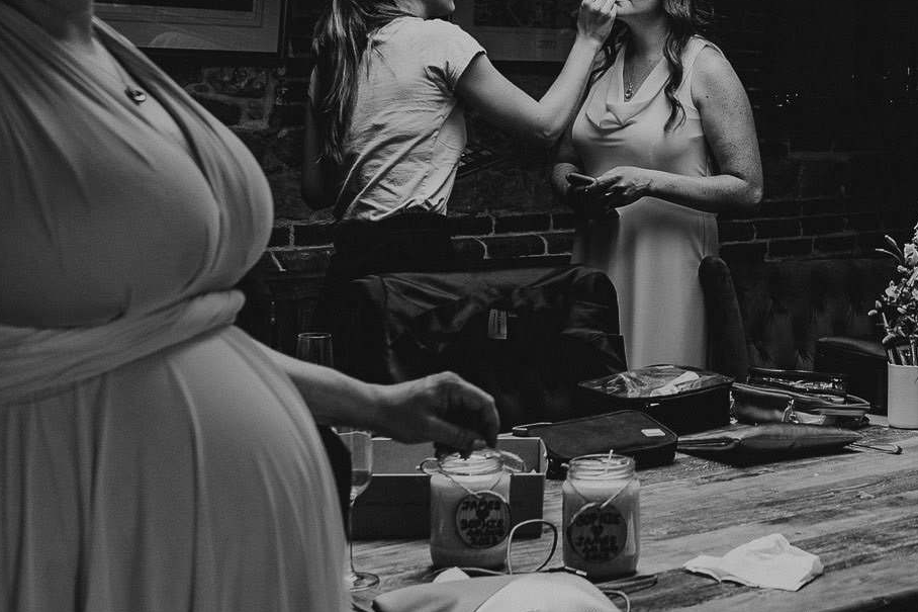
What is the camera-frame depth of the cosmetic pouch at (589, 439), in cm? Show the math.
Opposite edges: (525, 431), (669, 429)
Real size parallel to the image plane ≈ 27.6 cm
Apparent size = √((669 − 525)² + (431 − 429)²) = 144 px
Focal length ≈ 1750 px
Depth = focal length × real size ÷ apparent size = 1750 × 27.6 ÷ 144 = 335.4 cm
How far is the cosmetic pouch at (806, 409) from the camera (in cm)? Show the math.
Opposite edges: (731, 401), (867, 412)
Real size parallel to the image plane ≈ 29.9 cm
Apparent size = √((867 − 731)² + (412 − 401)²) = 136 px
Depth = focal length × real size ÷ apparent size = 1750 × 29.9 ÷ 136 = 384.7 cm
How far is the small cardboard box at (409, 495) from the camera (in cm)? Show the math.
Opposite edges: (352, 506), (544, 504)
Real size parallel to the image plane ≈ 30.2 cm
Apparent size = √((544 − 352)² + (506 − 504)²) = 192 px
Depth = focal length × real size ÷ apparent size = 1750 × 30.2 ÷ 192 = 275.3 cm
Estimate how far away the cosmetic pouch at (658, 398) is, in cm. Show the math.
Opposite edges: (581, 385), (730, 407)
Real size parallel to the image plane ≈ 31.9 cm
Apparent size = √((730 − 581)² + (407 − 385)²) = 151 px
Depth = focal length × real size ÷ apparent size = 1750 × 31.9 ÷ 151 = 369.7 cm
